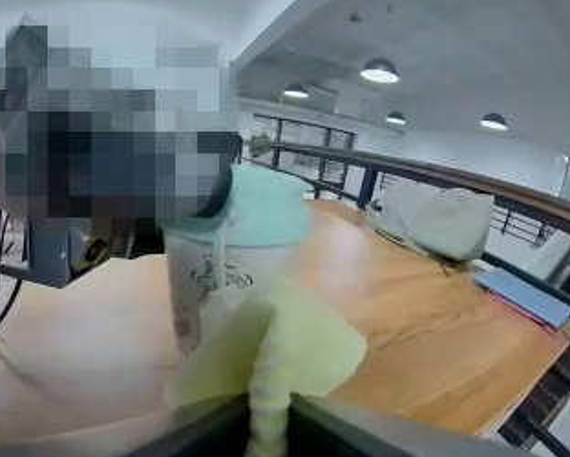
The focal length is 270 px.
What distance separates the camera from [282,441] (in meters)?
0.082

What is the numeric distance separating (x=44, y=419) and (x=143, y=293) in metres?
0.207

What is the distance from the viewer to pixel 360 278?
49.8cm

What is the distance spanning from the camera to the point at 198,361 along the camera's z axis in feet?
0.321

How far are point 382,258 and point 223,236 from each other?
565 mm

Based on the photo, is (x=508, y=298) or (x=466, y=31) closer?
(x=508, y=298)

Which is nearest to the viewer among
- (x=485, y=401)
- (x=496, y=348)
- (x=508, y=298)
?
(x=485, y=401)

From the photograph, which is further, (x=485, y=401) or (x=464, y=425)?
(x=485, y=401)

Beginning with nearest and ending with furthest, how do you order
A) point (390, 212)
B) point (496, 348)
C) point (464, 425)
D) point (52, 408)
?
1. point (52, 408)
2. point (464, 425)
3. point (496, 348)
4. point (390, 212)

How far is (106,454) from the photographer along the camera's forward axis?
4.7cm

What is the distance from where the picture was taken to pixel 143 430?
0.205 feet

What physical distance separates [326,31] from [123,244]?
499.0 cm

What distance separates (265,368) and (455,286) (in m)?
0.581

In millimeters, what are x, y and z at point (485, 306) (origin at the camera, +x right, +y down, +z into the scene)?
(386, 139, 456)

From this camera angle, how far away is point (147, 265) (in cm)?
41.5

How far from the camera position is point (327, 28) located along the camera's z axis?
3.867 m

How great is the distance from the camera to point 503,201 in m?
0.700

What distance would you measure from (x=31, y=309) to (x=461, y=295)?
2.326 ft

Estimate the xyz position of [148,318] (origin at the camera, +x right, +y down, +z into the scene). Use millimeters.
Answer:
(-162, 105, 294)

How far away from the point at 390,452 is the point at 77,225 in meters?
0.183

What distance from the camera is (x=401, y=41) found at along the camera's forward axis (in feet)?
12.422

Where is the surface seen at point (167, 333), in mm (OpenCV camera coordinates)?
(-132, 116, 278)
